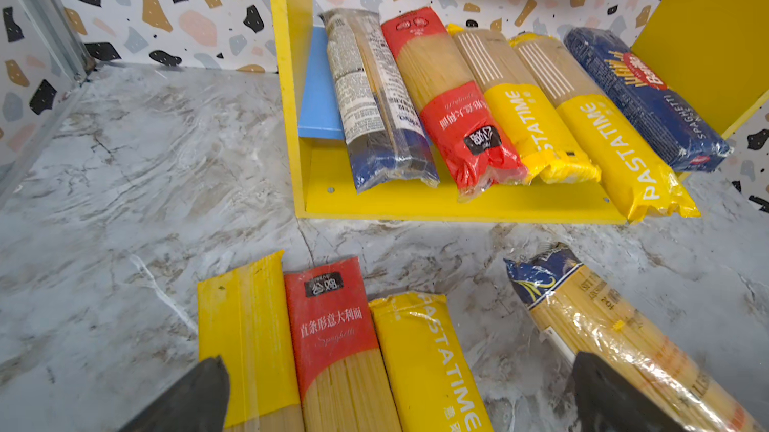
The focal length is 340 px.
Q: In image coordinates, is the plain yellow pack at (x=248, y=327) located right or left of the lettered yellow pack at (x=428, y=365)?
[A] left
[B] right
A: A
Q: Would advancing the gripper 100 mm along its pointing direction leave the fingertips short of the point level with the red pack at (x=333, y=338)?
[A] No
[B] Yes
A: B
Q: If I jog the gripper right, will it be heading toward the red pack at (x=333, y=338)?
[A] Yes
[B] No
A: B
